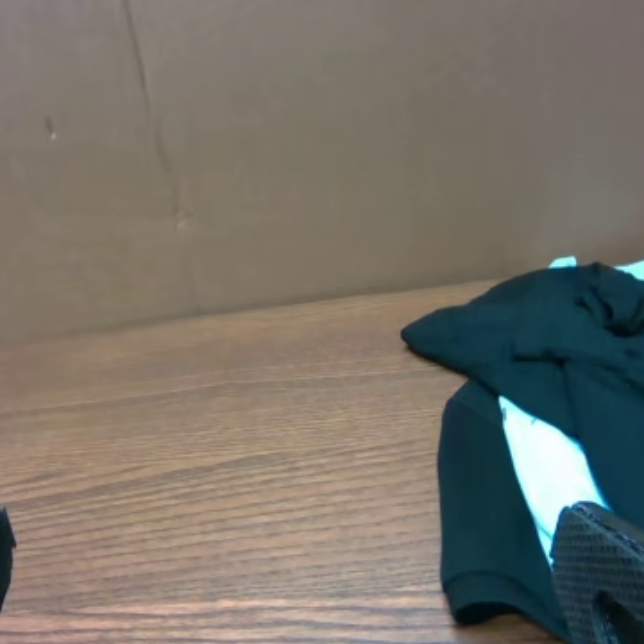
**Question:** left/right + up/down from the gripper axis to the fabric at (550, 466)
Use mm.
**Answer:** right by 158 mm / down by 150 mm

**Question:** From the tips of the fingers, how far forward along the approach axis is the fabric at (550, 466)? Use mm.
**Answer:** about 205 mm

